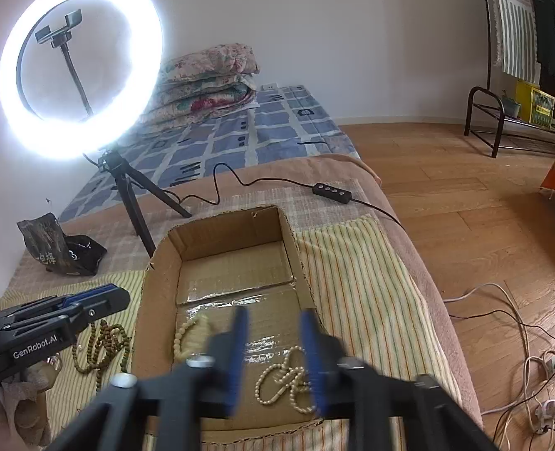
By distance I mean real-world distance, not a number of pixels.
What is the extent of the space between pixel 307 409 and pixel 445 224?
2.790ft

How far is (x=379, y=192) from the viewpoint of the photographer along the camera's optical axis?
45.0 centimetres

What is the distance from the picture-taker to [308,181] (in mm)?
481

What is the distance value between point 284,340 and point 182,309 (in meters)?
0.137

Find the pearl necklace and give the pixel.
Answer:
(283, 381)

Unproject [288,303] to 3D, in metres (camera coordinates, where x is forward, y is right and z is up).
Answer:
(0.283, 0.013, -0.088)

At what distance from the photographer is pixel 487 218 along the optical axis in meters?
0.763

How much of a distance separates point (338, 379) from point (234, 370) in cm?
3.6

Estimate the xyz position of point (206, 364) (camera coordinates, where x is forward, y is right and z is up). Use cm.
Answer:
(7.4, -2.4, -4.6)

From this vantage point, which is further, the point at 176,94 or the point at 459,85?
the point at 459,85

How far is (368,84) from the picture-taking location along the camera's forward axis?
1385 mm

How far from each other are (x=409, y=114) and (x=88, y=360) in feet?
6.481

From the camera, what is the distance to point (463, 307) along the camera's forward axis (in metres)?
0.542

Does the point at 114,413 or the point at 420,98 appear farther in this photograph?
the point at 420,98

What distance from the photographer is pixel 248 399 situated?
0.662ft

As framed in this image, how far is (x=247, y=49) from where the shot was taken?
1.013 m

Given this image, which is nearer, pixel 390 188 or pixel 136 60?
pixel 136 60

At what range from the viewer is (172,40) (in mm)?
1129
